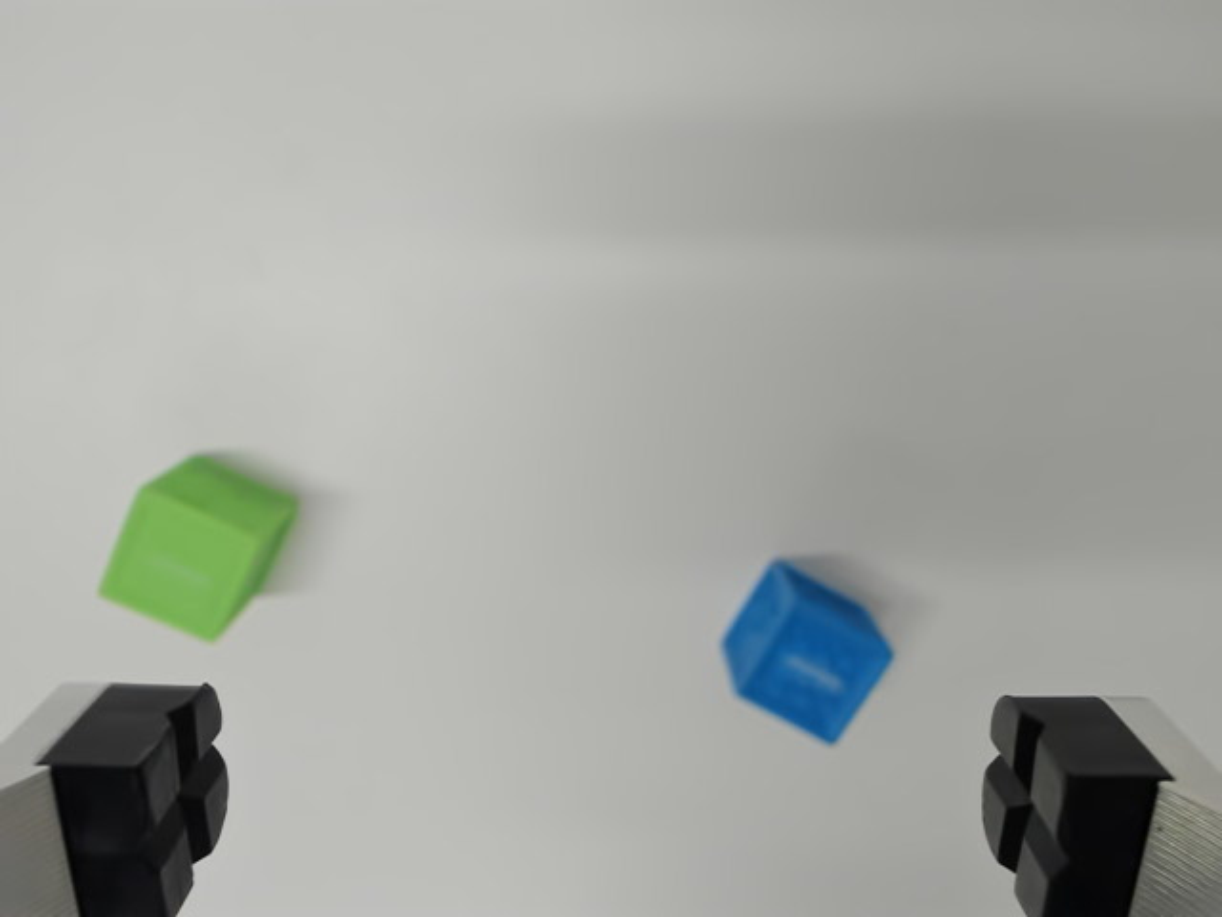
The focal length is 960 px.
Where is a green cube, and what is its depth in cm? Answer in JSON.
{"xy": [195, 545], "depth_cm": 41.0}
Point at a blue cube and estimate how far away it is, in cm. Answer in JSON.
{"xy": [806, 650], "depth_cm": 43.4}
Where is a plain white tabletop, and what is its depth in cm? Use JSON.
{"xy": [611, 287], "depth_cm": 44.3}
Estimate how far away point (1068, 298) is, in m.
0.45
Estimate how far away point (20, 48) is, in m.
0.41
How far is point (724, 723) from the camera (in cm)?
49.9
